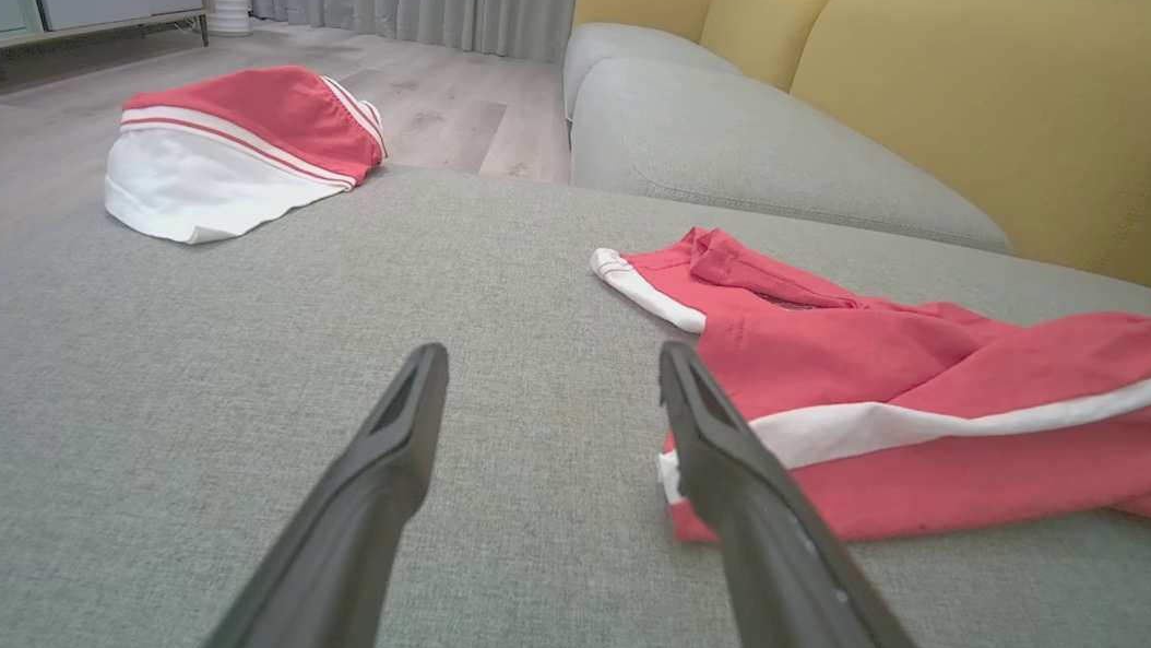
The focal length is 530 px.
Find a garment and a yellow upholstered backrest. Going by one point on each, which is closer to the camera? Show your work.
Garment: at (247, 143), depth ~ 37.4 cm
Yellow upholstered backrest: at (1053, 89), depth ~ 71.4 cm
Depths: 37.4 < 71.4
Closer to the camera: garment
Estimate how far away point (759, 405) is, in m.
0.233
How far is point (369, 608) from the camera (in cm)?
6.6
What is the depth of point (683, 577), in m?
0.182
